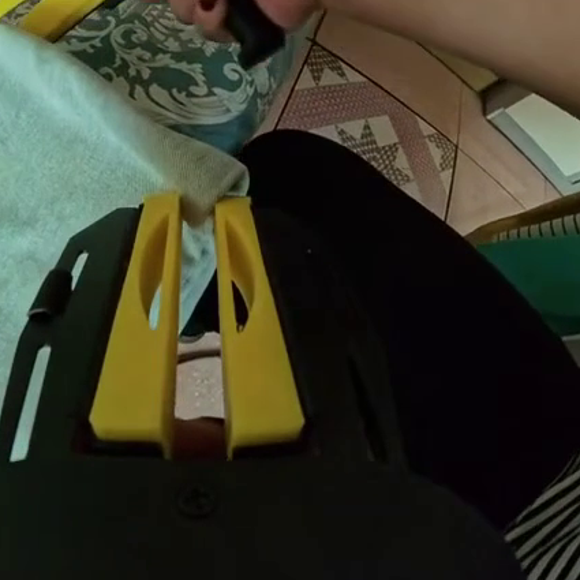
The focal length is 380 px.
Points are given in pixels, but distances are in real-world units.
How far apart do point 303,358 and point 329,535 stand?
0.119ft

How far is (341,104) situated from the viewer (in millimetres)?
1228

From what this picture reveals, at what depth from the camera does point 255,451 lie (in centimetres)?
7.0

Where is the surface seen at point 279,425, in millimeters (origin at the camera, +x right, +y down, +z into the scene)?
(-1, 25, 71)

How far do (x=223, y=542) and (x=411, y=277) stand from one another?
265mm

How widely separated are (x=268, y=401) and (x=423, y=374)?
0.22 metres

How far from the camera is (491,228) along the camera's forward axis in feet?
3.14

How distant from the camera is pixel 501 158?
5.578 ft

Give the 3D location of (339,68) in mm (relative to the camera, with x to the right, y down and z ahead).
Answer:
(209, -775, 1240)

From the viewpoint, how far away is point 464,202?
1.50m

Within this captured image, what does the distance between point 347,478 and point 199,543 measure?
0.02 meters

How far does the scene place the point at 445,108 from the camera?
4.969 feet

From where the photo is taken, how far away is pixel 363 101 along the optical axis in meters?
1.28

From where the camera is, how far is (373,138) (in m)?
1.28

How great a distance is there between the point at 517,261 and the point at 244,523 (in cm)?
93.5

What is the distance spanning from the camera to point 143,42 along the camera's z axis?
1.049 ft

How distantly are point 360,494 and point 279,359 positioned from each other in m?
0.03

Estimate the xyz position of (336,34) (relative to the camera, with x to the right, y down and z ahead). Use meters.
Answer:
(0.220, -0.939, 1.252)
